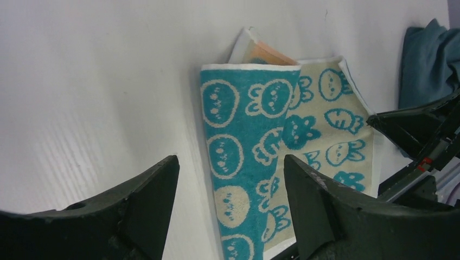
gripper advance needed to reach the towel near (x=246, y=89) ... 11.6 cm
required lateral move for the towel near (x=246, y=89) ... Right
